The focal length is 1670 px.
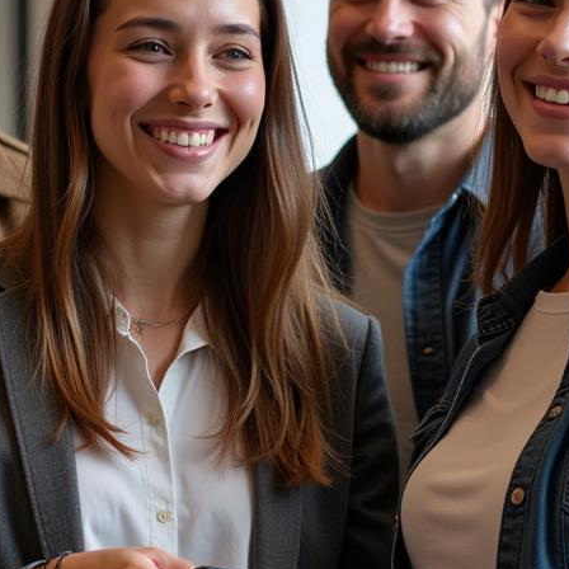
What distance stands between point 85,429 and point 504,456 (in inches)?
19.1

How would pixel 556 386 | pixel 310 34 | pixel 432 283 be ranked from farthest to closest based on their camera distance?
1. pixel 310 34
2. pixel 432 283
3. pixel 556 386

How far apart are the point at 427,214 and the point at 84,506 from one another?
93 centimetres

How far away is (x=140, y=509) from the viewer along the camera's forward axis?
1.94 metres

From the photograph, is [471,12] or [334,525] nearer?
[334,525]

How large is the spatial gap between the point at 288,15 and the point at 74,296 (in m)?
0.49

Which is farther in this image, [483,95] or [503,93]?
[483,95]

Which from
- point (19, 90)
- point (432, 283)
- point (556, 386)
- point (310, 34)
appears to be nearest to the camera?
point (556, 386)

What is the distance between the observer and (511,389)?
6.31ft

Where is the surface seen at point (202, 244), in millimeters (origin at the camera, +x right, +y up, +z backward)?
(-106, 52, -2165)

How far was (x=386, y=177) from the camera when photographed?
2677 mm

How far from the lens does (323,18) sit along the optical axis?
13.6 ft

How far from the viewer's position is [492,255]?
212 centimetres

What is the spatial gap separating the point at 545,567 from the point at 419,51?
1210 mm

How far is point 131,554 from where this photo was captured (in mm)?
1734

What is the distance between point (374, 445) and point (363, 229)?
0.65 m

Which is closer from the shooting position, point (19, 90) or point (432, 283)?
point (432, 283)

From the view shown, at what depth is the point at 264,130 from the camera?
2149 millimetres

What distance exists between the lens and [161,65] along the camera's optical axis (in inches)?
80.0

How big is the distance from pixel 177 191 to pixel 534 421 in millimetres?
510

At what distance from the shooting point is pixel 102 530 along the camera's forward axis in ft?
6.32

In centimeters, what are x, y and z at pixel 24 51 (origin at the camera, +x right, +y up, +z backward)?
(-82, 73, -522)

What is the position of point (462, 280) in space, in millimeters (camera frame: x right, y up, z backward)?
(255, 7, -2405)
